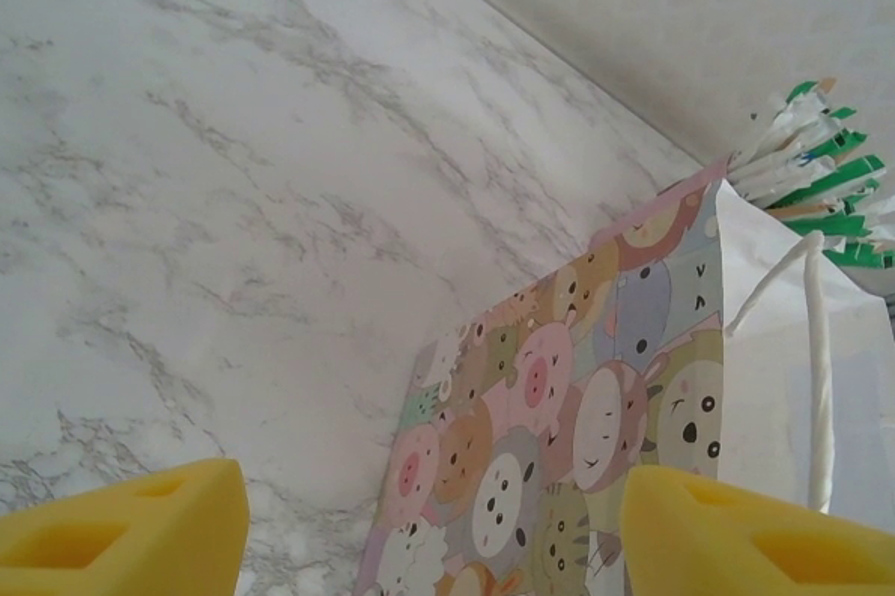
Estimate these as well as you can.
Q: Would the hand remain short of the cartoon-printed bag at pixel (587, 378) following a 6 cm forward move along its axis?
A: Yep
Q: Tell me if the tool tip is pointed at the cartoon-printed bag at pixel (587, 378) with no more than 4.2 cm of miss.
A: Nope
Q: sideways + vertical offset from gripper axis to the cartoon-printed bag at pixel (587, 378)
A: 6.7 cm to the right, 8.1 cm down
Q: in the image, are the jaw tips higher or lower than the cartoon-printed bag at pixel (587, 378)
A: Lower
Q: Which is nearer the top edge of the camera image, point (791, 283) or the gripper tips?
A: Point (791, 283)
